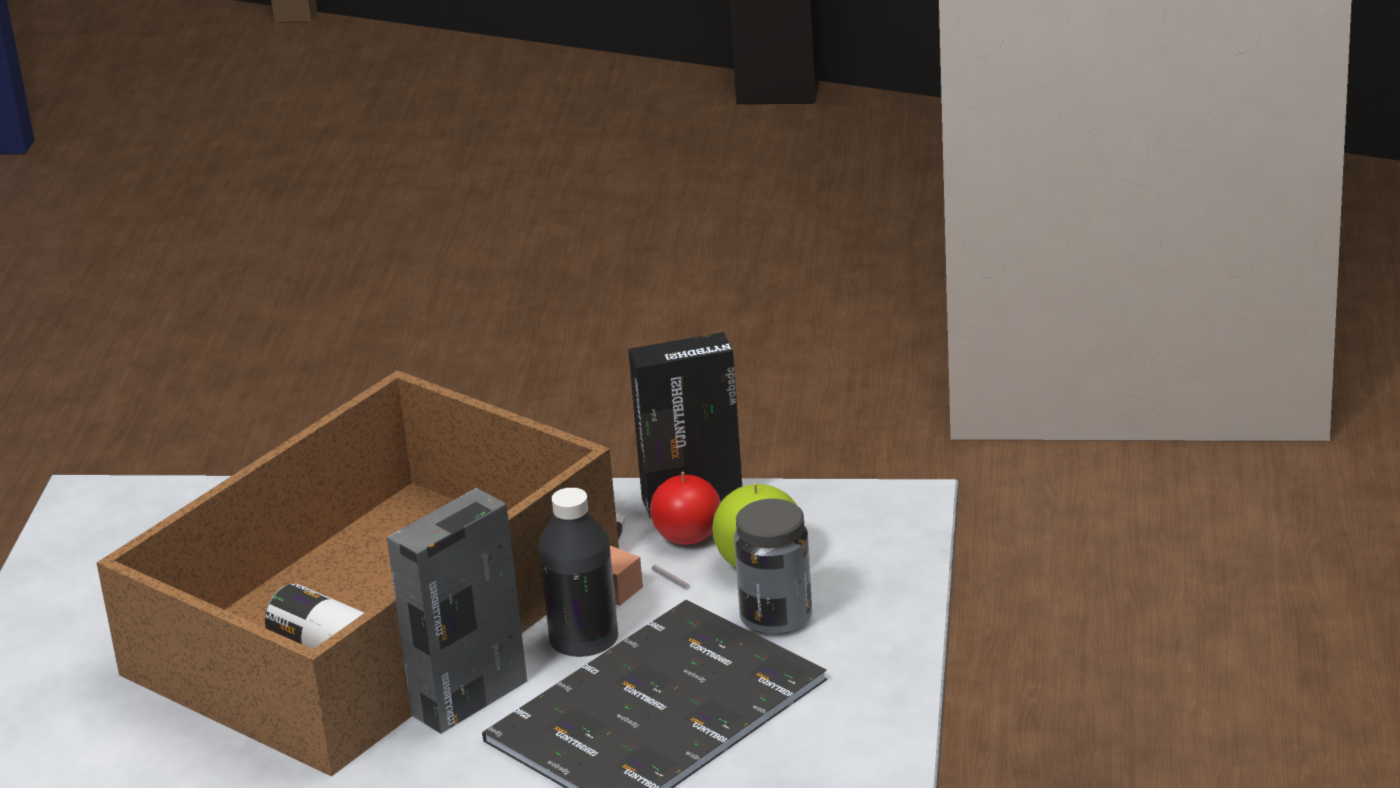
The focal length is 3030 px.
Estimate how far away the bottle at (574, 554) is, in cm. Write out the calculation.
True size ≈ 15.4 cm
Opposite edges: (568, 488), (585, 656)
Size in the image = sqrt((585 - 568)^2 + (656 - 488)^2) = 169 px
Depth = focal length * true size / size in the image = 3030 * 15.4 / 169 = 276.1 cm
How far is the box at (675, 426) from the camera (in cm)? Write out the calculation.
True size ≈ 9.5 cm
Opposite edges: (635, 430), (737, 420)
Size in the image = sqrt((737 - 635)^2 + (430 - 420)^2) = 102 px
Depth = focal length * true size / size in the image = 3030 * 9.5 / 102 = 282.2 cm
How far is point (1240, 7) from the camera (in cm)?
397.5
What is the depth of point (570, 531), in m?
2.59
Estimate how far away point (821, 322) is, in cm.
469.2
